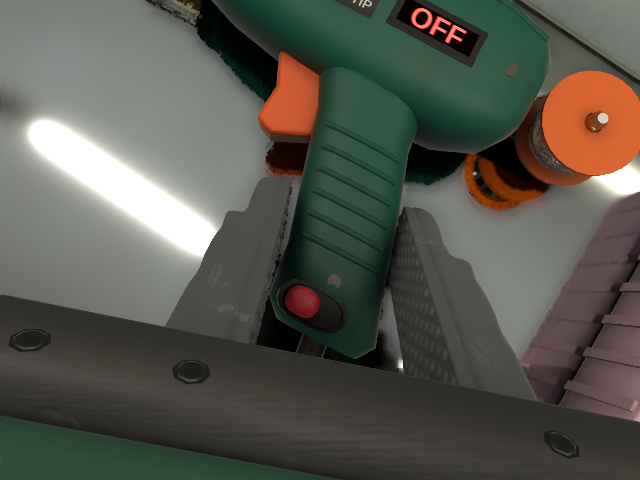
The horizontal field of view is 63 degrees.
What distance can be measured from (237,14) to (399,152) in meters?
0.073

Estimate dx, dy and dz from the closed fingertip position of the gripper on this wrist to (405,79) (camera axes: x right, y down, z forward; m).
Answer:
(0.020, -0.045, -0.020)

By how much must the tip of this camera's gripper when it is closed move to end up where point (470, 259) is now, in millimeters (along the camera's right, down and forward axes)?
(53, 13, 23)

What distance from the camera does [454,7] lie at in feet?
0.545

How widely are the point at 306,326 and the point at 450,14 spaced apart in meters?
0.108

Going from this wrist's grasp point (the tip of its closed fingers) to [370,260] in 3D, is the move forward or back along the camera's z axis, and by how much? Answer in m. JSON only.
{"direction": "back", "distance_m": 0.021}

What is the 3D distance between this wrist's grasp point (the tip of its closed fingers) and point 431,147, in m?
0.043

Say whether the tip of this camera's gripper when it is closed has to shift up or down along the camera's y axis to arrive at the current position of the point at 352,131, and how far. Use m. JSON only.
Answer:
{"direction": "up", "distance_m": 0.029}

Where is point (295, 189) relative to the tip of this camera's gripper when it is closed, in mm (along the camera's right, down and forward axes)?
(-17, -14, 21)

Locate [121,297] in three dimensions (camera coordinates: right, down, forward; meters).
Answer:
(-0.075, 0.022, 0.197)

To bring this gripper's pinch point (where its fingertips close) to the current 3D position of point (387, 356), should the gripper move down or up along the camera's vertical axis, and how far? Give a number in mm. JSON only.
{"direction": "down", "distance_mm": 51}

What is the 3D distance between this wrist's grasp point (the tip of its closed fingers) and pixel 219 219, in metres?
0.049

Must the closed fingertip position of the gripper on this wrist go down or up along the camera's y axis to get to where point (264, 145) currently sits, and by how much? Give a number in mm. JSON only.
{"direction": "up", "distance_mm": 32}

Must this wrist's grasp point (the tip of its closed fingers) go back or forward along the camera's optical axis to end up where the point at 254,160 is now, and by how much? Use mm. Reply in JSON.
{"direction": "forward", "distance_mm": 21}

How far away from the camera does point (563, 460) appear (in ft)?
0.222

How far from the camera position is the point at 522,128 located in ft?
0.643

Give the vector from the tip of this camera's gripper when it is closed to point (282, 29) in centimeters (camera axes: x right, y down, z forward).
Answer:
(-1.9, -6.2, -1.7)

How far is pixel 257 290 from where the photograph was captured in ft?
0.362

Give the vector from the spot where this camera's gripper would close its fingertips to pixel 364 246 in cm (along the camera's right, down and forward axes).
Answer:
(0.7, 0.8, -2.2)
